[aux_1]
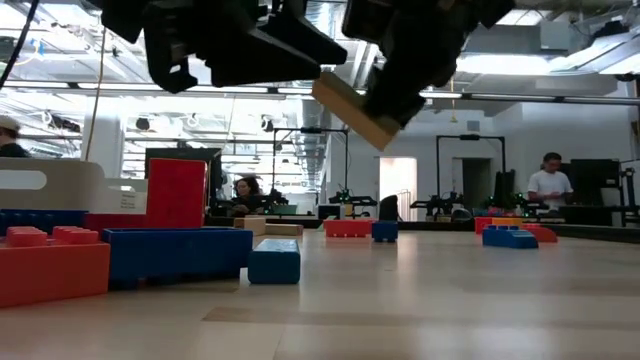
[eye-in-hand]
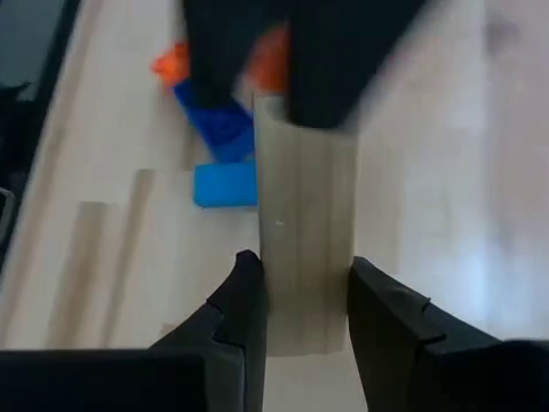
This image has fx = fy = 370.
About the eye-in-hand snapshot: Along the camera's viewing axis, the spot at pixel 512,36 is 21 cm out.
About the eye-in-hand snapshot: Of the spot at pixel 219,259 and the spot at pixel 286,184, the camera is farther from the spot at pixel 219,259.
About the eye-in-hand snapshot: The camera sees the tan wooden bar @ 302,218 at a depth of 9 cm.
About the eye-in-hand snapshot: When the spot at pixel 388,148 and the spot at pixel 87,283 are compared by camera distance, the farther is the spot at pixel 87,283.
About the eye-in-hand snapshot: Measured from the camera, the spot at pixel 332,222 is 9 cm away.
